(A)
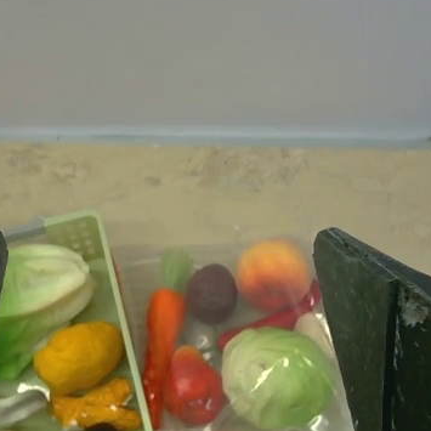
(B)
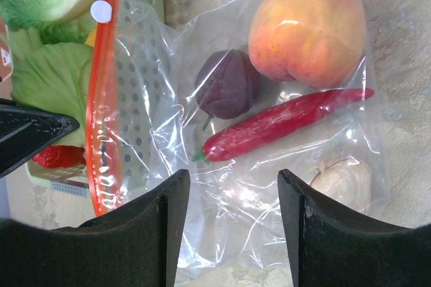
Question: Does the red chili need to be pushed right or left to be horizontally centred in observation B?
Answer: left

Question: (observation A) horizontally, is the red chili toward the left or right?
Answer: right

